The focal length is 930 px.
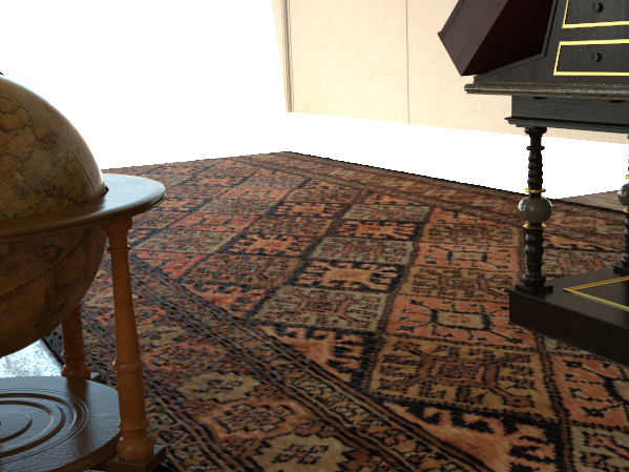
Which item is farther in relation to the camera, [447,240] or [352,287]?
[447,240]

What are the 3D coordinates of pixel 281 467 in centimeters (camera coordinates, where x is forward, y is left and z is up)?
(310, 11, -77)

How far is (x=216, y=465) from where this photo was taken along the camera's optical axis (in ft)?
10.3

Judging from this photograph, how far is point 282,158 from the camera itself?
11734mm

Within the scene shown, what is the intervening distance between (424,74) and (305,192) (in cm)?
712

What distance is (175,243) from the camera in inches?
267

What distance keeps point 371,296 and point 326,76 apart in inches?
546

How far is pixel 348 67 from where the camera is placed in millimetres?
17766

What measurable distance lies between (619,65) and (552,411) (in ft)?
4.39

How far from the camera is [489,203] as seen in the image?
7913 mm

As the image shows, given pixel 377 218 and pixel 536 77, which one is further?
pixel 377 218

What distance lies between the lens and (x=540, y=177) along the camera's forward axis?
14.4ft

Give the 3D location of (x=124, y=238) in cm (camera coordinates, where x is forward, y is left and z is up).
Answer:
(268, 55, -1)

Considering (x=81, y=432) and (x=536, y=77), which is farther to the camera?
(x=536, y=77)

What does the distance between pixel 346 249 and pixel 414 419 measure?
297 centimetres

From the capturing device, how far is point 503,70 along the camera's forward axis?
13.8 feet

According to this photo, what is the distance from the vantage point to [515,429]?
3353 mm

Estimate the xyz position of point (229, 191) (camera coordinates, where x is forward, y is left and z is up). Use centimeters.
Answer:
(916, 84, 43)

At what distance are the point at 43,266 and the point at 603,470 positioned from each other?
1.86 meters

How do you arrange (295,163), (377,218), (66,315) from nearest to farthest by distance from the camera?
1. (66,315)
2. (377,218)
3. (295,163)

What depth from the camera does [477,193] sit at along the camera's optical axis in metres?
8.41

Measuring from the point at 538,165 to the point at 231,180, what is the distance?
5903mm

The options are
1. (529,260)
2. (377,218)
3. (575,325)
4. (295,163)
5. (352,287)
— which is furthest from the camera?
(295,163)
